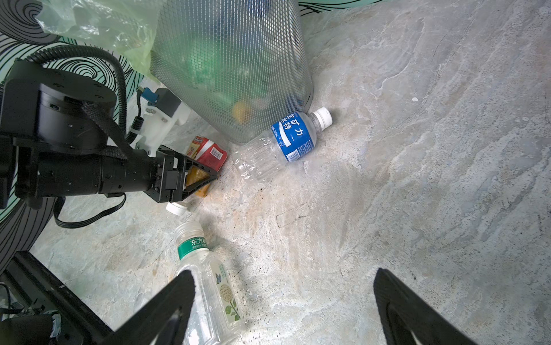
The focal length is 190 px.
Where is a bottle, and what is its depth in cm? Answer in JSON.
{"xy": [289, 139], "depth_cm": 27.9}
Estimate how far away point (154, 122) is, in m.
0.275
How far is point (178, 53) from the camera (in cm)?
19.2
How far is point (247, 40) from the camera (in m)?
0.212
